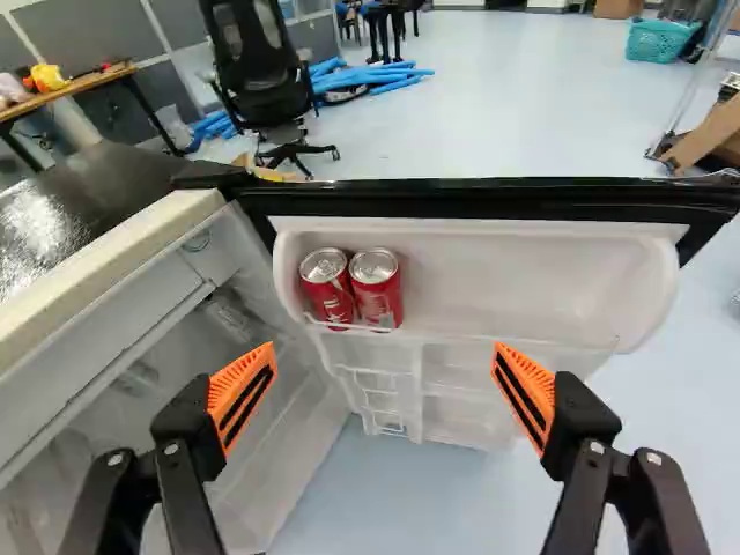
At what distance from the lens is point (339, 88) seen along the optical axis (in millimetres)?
2793

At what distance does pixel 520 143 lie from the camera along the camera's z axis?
1.867m

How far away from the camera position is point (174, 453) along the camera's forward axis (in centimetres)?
10.2

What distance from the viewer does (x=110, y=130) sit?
2186 millimetres

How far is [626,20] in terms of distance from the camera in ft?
12.416

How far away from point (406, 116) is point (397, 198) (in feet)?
8.371

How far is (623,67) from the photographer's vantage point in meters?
2.603

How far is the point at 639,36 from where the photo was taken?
2.494m

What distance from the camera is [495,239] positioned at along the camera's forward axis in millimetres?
280

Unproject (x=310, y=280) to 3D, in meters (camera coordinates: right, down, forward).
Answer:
(-0.077, -0.008, 0.297)

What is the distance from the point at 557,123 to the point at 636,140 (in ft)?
1.668

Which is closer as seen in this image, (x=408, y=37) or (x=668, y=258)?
(x=668, y=258)

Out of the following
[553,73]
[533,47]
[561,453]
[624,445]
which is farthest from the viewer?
[533,47]

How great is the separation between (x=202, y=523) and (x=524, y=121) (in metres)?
2.650

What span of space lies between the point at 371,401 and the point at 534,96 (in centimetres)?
291.5

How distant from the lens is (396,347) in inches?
15.47

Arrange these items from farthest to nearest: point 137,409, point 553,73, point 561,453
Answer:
point 553,73 → point 137,409 → point 561,453

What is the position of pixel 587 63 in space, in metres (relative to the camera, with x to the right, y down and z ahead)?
(2.124, -2.315, 2.766)

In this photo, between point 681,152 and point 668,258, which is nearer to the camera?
point 668,258

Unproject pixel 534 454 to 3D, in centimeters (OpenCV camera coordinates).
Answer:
(41.6, 45.5, 74.3)

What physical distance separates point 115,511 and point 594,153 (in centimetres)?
233.2

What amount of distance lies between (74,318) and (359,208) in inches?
10.59
